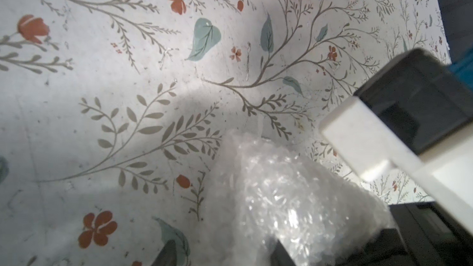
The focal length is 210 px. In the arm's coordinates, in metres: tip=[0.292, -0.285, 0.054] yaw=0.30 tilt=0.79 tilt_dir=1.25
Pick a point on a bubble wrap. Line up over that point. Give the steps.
Bubble wrap: at (275, 195)
Spot straight below the gripper: (187, 228)
Error right in the image ≈ 0.020 m
Error up in the image ≈ 0.022 m
Image right, in the arm's axes = (cos(yaw), sin(yaw)) = (cos(0.30), sin(0.30)) = (0.955, 0.296)
Image up, in the arm's axes = (-sin(yaw), cos(yaw)) = (-0.296, 0.955)
Move = error right * image right + error up * image up = 0.020 * (0.955, 0.296) + 0.022 * (-0.296, 0.955) = (0.013, 0.027) m
Target = tip + move = (0.292, -0.285) + (0.013, 0.027) = (0.305, -0.258) m
Length of the move = sqrt(0.013^2 + 0.027^2) = 0.030 m
Lined up to begin with (within 0.02 m)? 0.030 >= 0.02, so no
